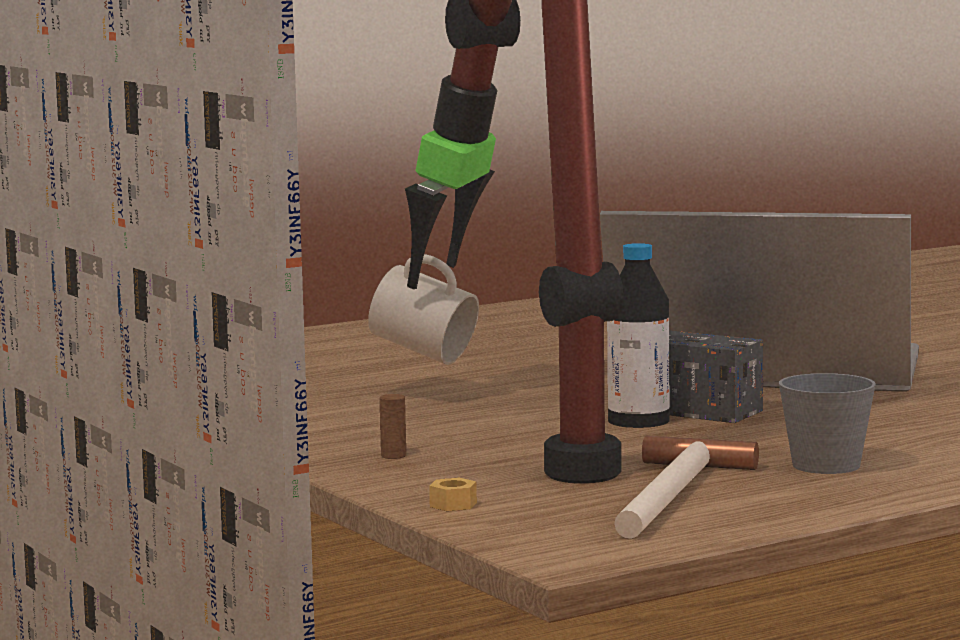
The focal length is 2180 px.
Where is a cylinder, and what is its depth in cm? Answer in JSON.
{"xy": [392, 426], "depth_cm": 216.8}
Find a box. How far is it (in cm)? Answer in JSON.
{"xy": [715, 376], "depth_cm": 230.1}
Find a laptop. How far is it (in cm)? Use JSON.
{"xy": [785, 285], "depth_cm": 240.4}
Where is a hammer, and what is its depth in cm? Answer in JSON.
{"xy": [679, 473], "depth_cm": 200.6}
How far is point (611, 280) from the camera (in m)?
2.050
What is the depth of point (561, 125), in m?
2.033
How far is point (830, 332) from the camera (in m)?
2.419
